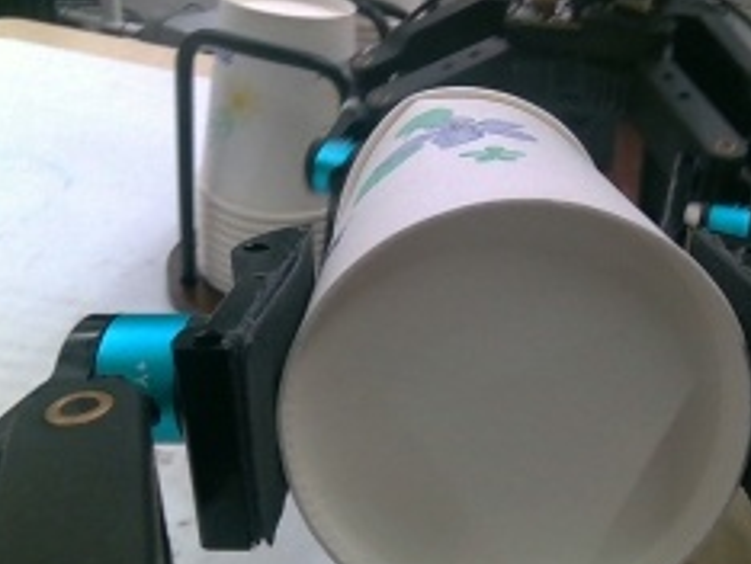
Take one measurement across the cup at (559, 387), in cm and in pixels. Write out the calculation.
Actual size ≈ 5.4 cm
Edges: (309, 304), (747, 450)
Apparent size = √((747 - 309)² + (450 - 304)²) = 462 px
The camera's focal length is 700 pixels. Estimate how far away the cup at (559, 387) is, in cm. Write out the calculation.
Distance from the camera = focal length × actual size / apparent size = 700 × 5.4 / 462 = 8.2 cm
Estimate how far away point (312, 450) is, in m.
0.08
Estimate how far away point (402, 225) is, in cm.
7.7
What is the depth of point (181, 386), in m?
0.08
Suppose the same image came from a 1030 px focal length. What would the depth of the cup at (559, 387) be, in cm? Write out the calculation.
Distance from the camera = focal length × actual size / apparent size = 1030 × 5.4 / 462 = 12.0 cm
